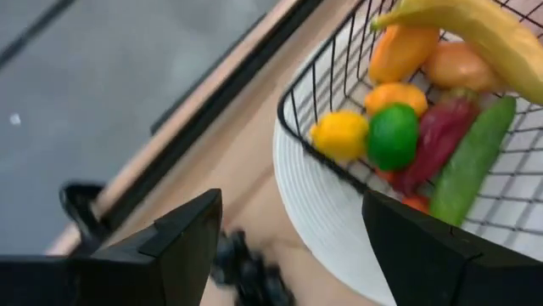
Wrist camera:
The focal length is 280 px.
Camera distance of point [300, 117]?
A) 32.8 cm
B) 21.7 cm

A) 32.8 cm

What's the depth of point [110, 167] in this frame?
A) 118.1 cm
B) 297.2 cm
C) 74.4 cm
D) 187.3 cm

A) 118.1 cm

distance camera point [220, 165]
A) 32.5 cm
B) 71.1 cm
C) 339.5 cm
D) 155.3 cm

A) 32.5 cm

